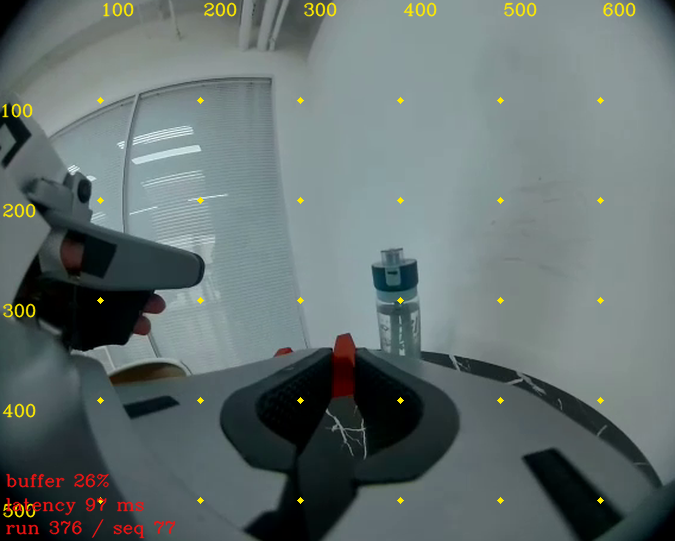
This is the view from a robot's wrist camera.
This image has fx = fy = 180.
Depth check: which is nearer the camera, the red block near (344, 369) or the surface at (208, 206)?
the red block near (344, 369)
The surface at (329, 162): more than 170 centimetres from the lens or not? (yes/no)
no
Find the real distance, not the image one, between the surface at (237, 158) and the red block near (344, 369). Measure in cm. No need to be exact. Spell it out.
one hundred thirty-five centimetres
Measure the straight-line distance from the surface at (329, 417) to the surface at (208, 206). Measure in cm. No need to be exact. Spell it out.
one hundred twenty-three centimetres
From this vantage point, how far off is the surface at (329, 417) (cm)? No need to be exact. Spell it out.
twenty-six centimetres
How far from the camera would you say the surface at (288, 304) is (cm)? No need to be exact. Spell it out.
one hundred twenty-one centimetres
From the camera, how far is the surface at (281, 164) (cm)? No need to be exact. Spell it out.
one hundred ten centimetres
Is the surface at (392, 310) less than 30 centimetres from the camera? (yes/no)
yes
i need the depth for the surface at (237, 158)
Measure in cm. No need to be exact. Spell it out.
ninety-eight centimetres
